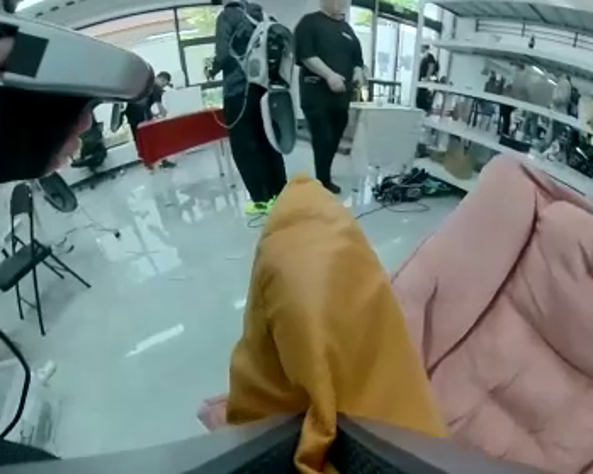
Question: depth from camera for the spot at pixel 233,260
Use m.
Answer: The camera is 1.63 m from the spot at pixel 233,260.

Question: Depth estimate for the spot at pixel 403,306, please. Use m.
Answer: 0.40 m or so.

Question: is the spot at pixel 187,245 further away than 3 m from cam
Answer: no

Question: Please identify which of the spot at pixel 213,123 and the spot at pixel 162,345 is nearest the camera.
Answer: Closer: the spot at pixel 162,345

Question: How far is the spot at pixel 162,345 away from the spot at pixel 352,163, in m?
Answer: It's about 2.06 m.

